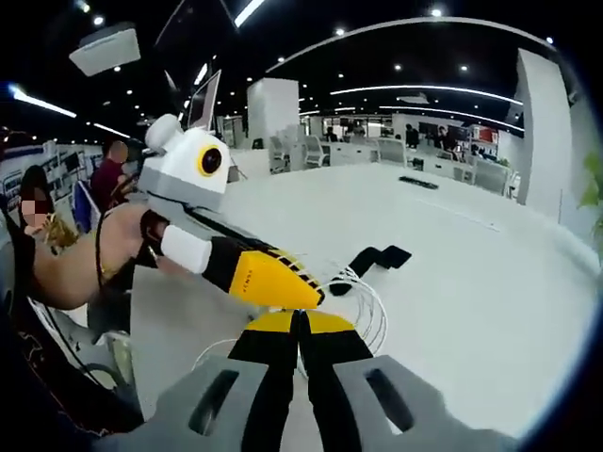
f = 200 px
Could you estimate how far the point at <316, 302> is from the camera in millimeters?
108

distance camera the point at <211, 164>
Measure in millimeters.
150

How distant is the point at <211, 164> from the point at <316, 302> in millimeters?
133

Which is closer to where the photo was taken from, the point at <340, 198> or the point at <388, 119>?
point at <340, 198>

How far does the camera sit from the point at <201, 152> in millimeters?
138

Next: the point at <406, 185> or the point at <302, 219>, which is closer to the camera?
point at <302, 219>

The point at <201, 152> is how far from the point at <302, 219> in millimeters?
238

